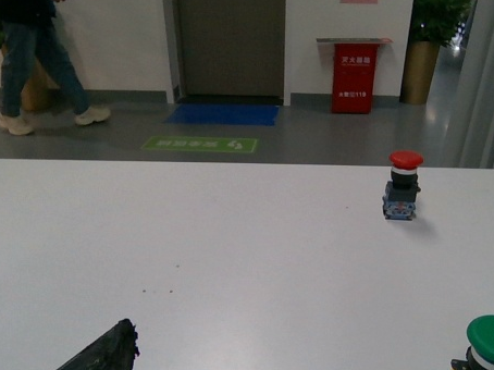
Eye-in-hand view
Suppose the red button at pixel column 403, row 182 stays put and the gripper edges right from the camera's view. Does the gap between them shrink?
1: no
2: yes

2

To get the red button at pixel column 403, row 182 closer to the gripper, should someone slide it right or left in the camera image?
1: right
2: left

2

